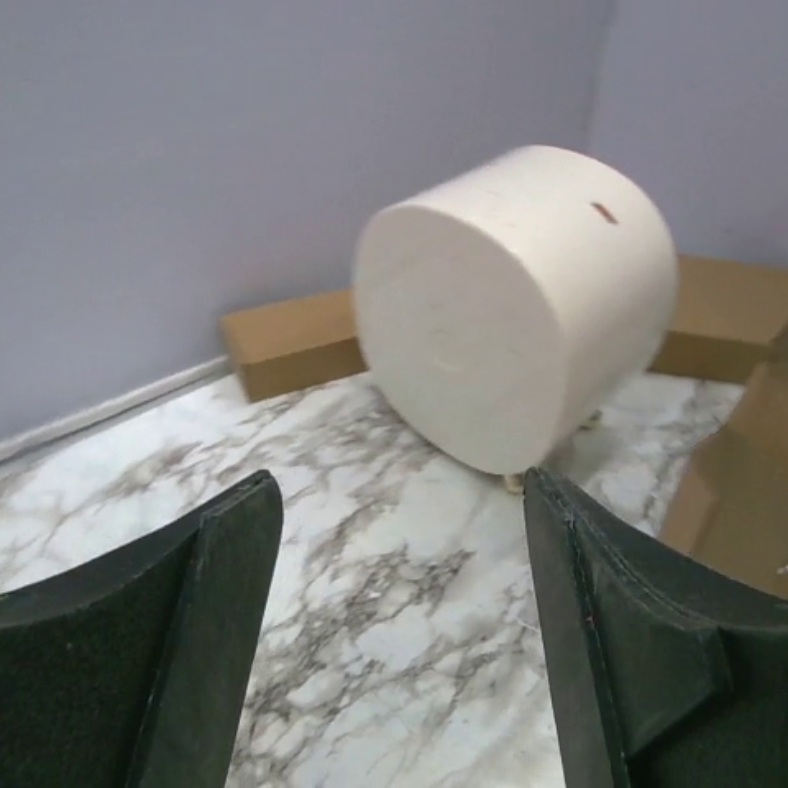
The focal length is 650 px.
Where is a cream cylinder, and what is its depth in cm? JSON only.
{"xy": [516, 288], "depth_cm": 44.3}
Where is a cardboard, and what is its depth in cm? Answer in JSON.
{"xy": [289, 345], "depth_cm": 64.9}
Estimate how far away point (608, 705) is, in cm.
8.4
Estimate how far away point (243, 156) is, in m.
0.610
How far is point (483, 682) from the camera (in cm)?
45.8
